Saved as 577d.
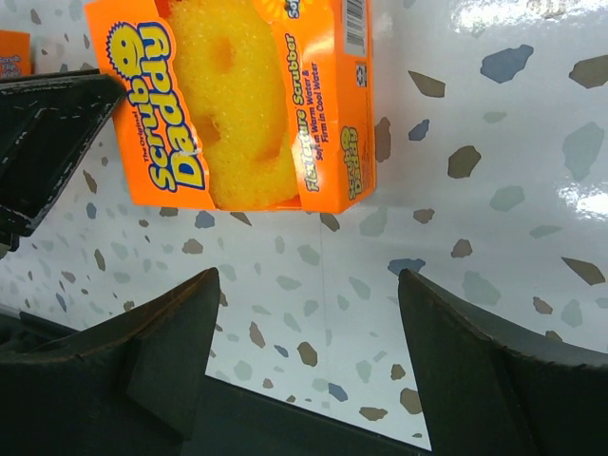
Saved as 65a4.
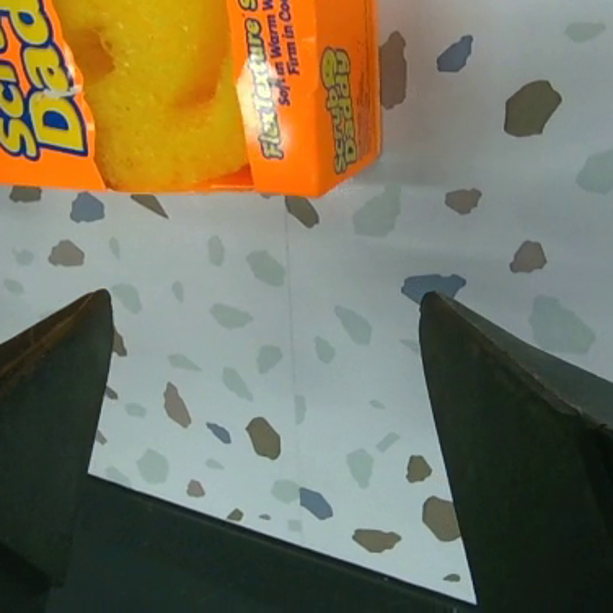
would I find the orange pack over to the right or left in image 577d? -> left
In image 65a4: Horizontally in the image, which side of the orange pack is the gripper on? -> right
